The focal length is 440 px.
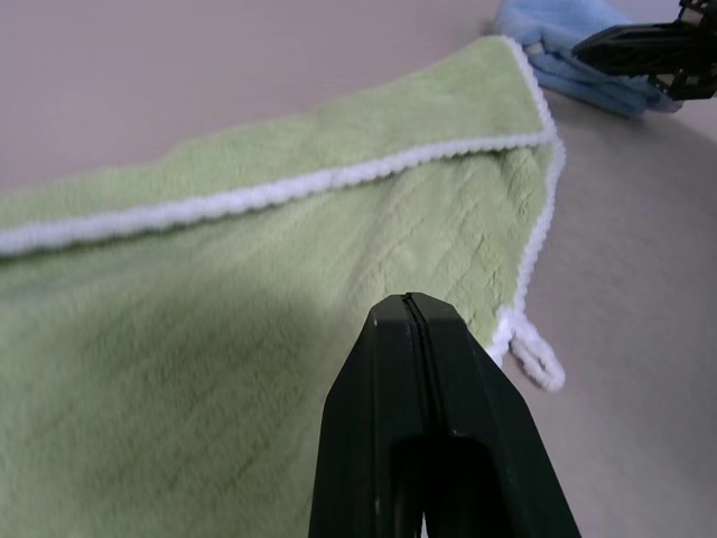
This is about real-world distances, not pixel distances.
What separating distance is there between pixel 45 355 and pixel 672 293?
27.3 centimetres

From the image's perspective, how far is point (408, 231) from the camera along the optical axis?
0.186 metres

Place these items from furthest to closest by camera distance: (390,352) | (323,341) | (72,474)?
1. (323,341)
2. (72,474)
3. (390,352)

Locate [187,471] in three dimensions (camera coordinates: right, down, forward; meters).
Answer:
(-0.044, 0.052, 0.113)

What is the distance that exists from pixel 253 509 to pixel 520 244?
156mm

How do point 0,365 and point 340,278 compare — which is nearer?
point 0,365

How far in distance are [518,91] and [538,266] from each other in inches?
5.14

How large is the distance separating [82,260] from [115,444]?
6.2 cm

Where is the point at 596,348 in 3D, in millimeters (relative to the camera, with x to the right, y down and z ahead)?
(103, 33, 189)

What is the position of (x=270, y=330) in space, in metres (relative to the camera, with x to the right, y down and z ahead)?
(-0.029, 0.019, 0.144)

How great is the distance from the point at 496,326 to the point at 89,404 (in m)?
0.134

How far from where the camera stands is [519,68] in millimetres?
287

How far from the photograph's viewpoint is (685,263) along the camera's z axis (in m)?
0.250

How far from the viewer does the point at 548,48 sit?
34.9 cm

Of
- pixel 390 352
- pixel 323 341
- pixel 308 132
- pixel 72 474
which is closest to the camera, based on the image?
pixel 390 352

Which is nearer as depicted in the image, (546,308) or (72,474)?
(72,474)

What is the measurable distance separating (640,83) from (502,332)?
0.300 metres

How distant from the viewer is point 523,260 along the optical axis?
0.649ft

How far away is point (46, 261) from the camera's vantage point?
0.137 meters

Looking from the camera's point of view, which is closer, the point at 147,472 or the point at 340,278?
the point at 147,472

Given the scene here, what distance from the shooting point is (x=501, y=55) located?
0.956 ft

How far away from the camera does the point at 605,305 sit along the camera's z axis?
0.209m

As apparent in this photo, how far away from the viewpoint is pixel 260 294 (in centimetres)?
15.1
